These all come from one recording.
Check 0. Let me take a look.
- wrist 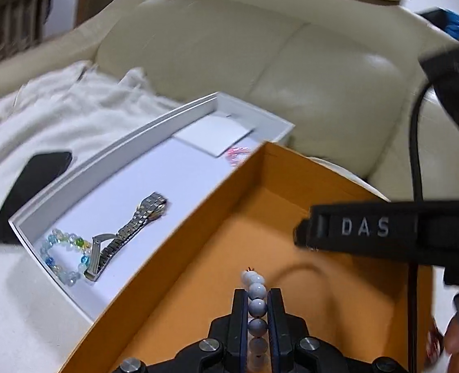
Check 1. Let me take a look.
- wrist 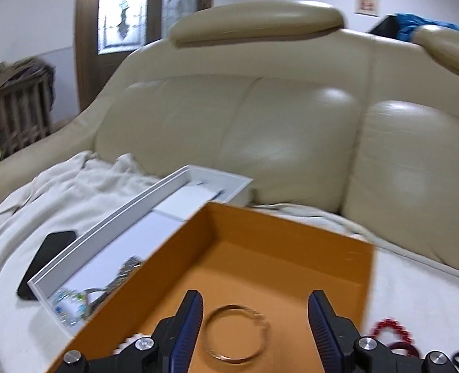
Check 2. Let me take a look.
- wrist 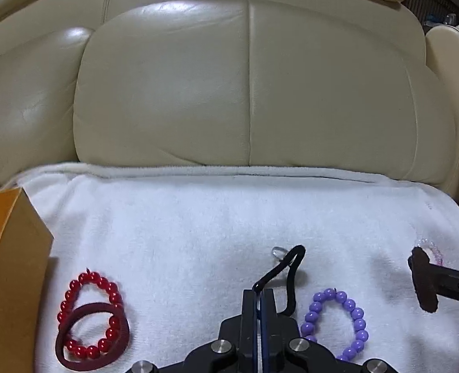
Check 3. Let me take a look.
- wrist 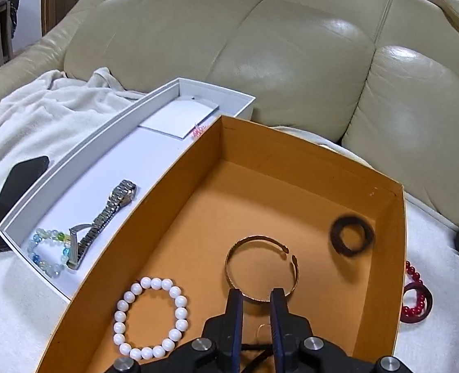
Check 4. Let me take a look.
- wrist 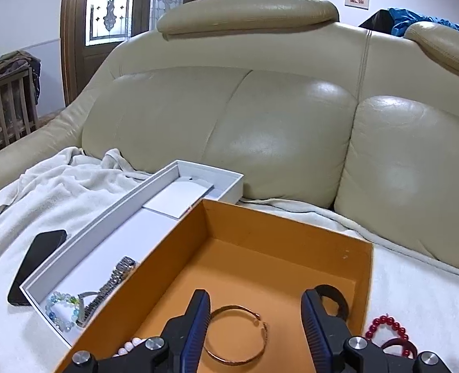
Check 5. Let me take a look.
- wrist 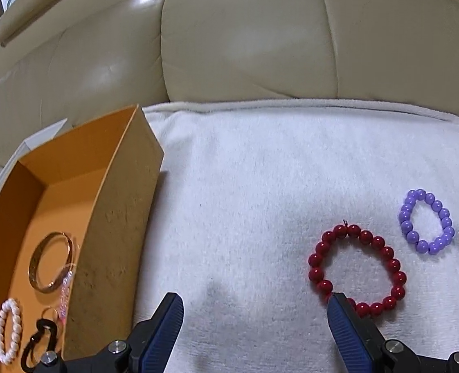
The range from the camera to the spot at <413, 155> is 20.5 cm.
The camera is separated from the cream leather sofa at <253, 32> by 29.2 cm.
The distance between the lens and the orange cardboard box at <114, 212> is 15.0 cm.
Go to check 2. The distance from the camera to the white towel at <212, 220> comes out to 22.6 cm.
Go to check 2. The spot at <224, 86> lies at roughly 27.8 cm from the camera.
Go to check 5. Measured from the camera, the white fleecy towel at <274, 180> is 20.4 cm away.
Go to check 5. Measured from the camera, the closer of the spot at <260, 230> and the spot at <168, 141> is the spot at <260, 230>.
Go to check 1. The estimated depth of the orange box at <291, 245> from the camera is 26.6 cm.
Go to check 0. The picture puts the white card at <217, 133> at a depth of 35.1 cm.
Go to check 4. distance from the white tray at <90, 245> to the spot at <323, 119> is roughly 42.4 cm
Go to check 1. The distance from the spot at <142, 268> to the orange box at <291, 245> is 15.9 cm.
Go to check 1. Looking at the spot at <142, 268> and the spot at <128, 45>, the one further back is the spot at <128, 45>.
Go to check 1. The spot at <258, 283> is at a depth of 25.5 cm.
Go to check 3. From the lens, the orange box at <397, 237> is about 17.6 cm away.
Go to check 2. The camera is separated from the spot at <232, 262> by 18.7 cm.
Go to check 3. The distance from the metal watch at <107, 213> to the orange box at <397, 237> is 26.6 cm.
